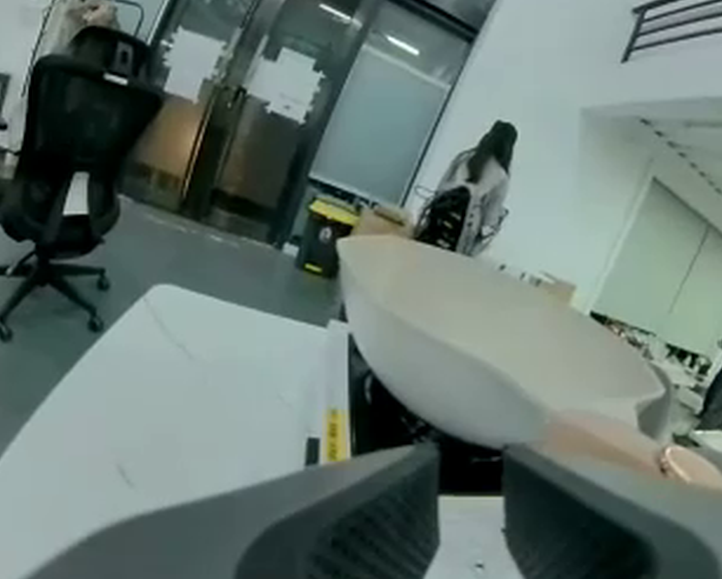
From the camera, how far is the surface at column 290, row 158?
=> 287 centimetres
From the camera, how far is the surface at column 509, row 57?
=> 237 centimetres
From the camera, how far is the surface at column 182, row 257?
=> 245 centimetres
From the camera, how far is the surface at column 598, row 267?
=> 299 centimetres
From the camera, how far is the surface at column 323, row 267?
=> 281 centimetres
